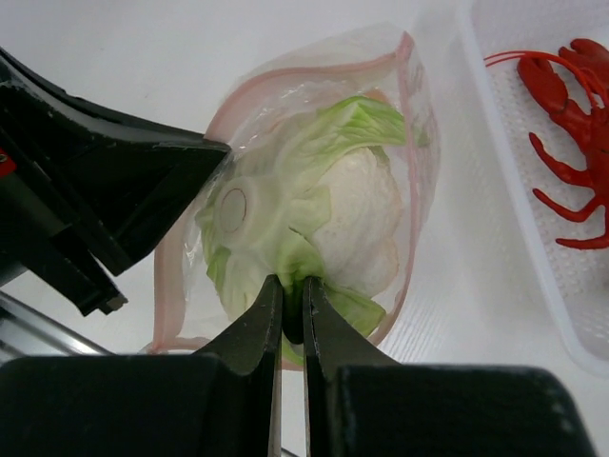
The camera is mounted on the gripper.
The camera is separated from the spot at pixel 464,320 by 38.4 cm.
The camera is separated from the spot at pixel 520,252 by 38.8 cm.
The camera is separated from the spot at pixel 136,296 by 40.6 cm.
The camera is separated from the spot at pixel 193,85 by 43.3 cm.
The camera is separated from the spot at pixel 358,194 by 15.6 cm.
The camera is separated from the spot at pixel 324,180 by 15.0 cm.
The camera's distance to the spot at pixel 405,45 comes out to 42.1 cm.
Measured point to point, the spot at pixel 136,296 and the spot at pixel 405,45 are 41.2 cm apart.
